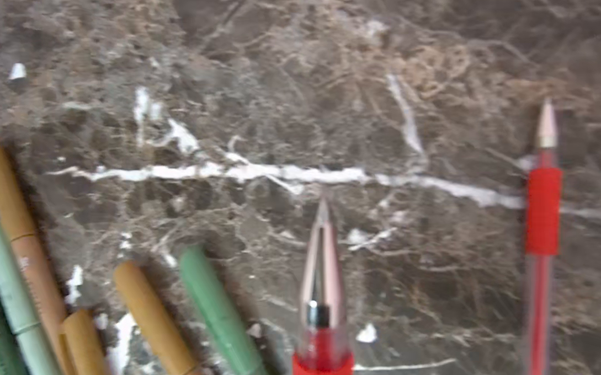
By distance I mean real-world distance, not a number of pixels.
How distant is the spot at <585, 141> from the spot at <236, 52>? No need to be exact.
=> 6 inches
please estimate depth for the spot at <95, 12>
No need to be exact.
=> 8 inches
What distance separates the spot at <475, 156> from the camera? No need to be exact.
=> 6 inches
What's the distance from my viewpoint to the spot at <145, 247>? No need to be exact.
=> 7 inches
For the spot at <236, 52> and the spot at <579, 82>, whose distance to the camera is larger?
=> the spot at <236, 52>
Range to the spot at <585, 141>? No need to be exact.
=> 5 inches
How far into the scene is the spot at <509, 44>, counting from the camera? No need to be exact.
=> 6 inches
